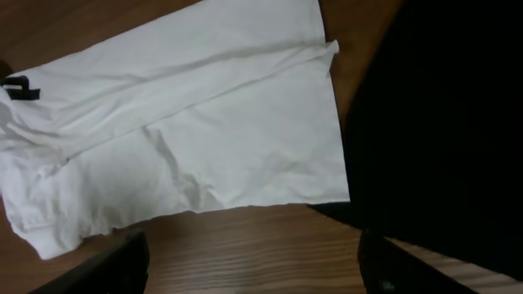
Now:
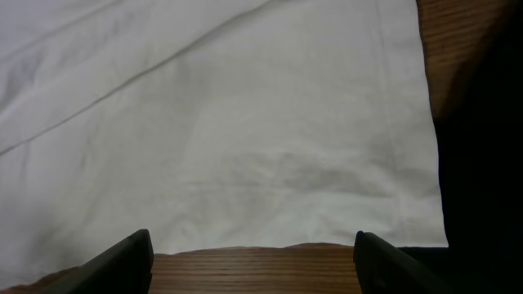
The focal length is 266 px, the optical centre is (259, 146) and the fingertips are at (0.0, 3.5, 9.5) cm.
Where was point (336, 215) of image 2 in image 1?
[296, 185]
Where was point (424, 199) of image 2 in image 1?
[338, 177]
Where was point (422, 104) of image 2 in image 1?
[336, 129]
